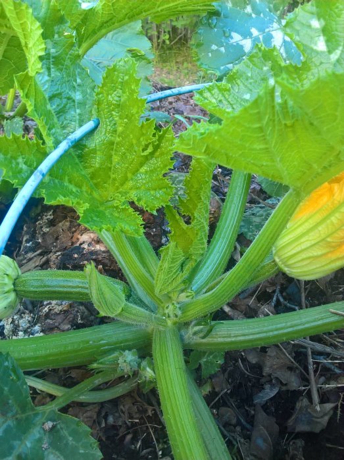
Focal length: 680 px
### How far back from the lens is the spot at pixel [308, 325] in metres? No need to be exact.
1.4

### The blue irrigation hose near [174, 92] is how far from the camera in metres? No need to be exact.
1.7

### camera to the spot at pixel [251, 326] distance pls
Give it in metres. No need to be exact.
1.4

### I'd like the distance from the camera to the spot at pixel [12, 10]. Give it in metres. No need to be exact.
1.3

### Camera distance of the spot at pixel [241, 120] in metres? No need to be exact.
1.1

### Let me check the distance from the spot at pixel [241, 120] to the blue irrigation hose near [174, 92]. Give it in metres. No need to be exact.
0.6

